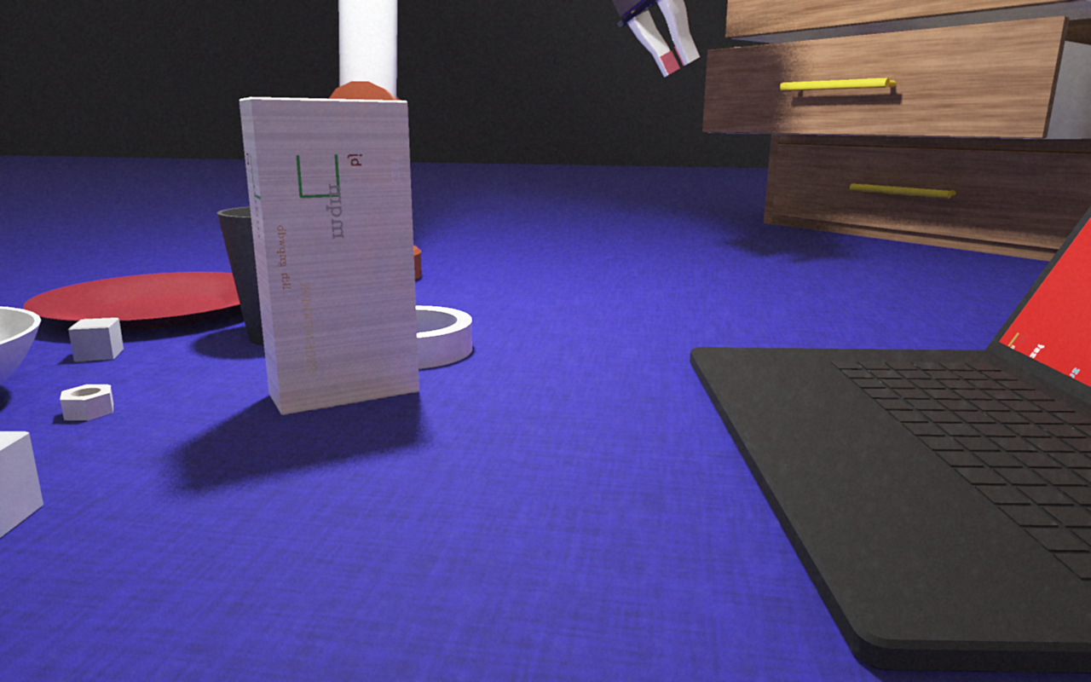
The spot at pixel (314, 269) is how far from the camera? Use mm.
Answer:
445 mm
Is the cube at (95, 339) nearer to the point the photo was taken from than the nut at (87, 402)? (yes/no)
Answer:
no
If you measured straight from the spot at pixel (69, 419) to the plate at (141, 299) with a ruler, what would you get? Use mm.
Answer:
319 mm
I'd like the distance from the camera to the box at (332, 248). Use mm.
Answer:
447 mm
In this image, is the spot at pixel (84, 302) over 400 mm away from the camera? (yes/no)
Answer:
yes
